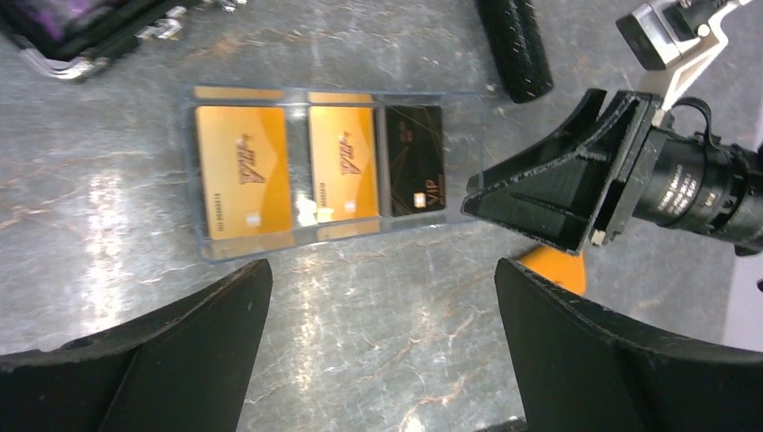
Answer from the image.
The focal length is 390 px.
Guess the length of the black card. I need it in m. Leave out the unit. 0.084
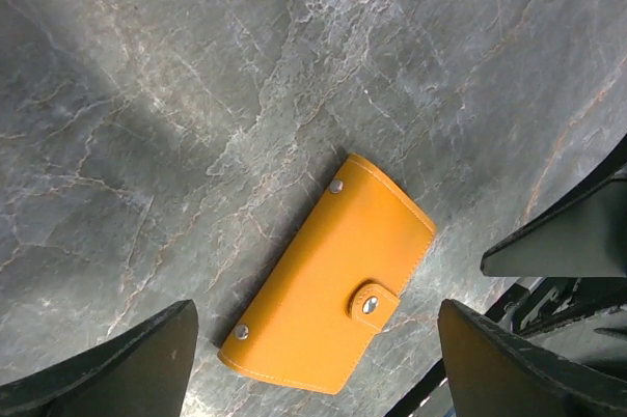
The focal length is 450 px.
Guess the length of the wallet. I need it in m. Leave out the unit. 0.104
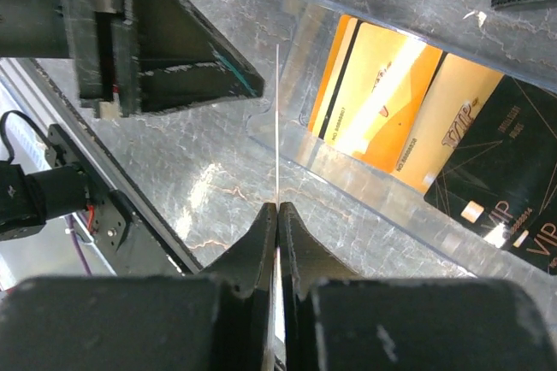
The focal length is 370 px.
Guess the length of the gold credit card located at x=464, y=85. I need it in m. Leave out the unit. 0.084
